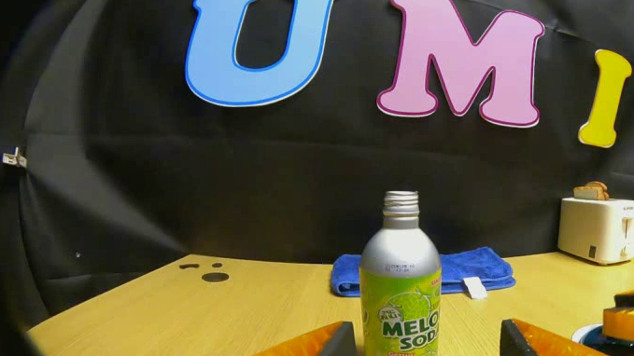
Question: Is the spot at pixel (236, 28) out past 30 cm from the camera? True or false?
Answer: true

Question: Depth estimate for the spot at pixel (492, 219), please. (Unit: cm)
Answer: 53.0

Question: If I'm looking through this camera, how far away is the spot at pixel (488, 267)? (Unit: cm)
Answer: 42.7

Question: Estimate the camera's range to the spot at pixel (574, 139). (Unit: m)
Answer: 0.478

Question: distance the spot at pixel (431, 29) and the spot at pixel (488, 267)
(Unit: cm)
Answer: 53.0

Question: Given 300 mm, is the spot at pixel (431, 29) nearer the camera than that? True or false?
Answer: false

